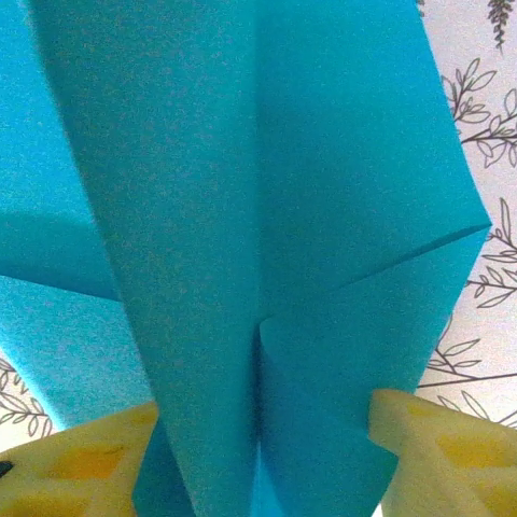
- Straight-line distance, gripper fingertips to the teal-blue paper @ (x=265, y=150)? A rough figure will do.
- 2 inches
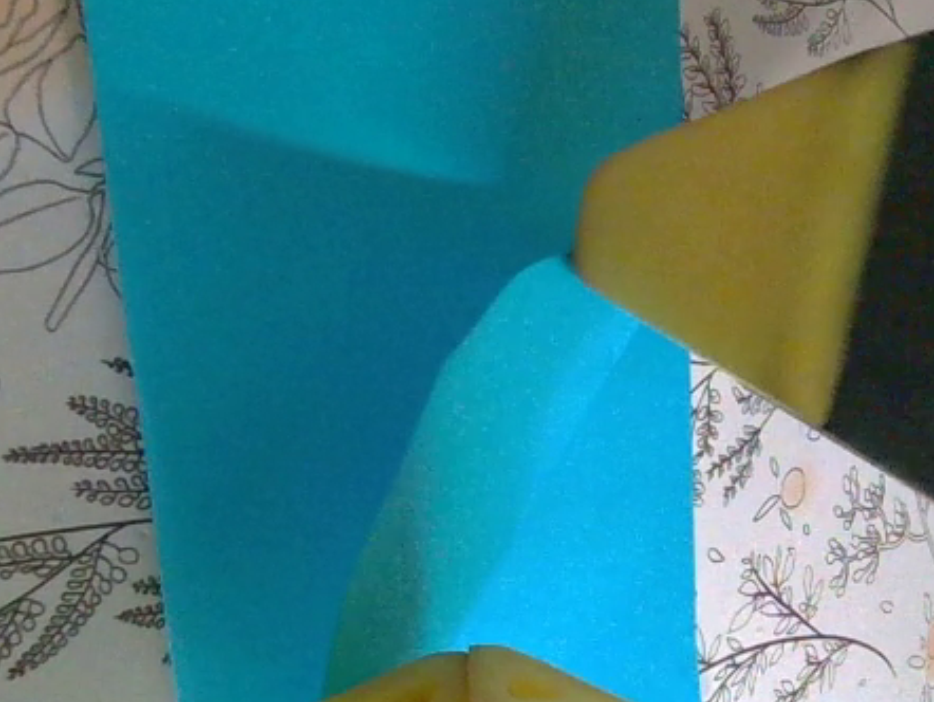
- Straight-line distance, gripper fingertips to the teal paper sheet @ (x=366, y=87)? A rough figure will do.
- 3 inches
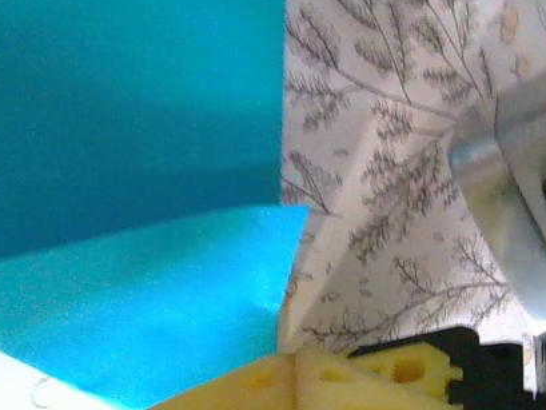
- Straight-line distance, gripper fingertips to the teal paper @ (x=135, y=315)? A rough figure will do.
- 2 inches
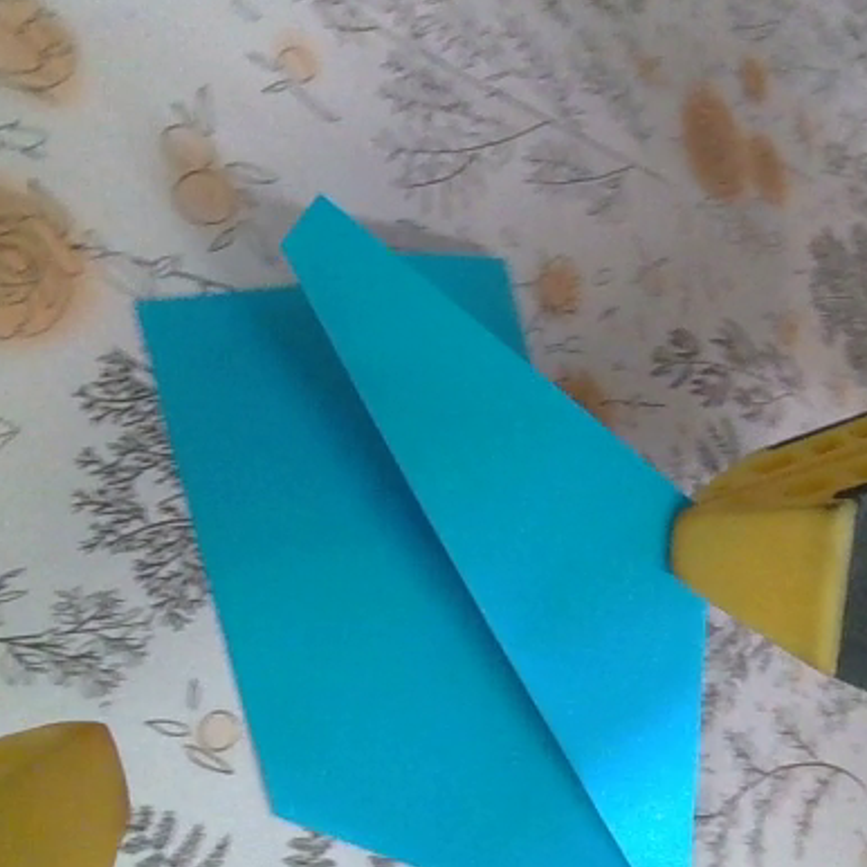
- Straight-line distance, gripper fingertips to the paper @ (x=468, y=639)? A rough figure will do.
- 4 inches
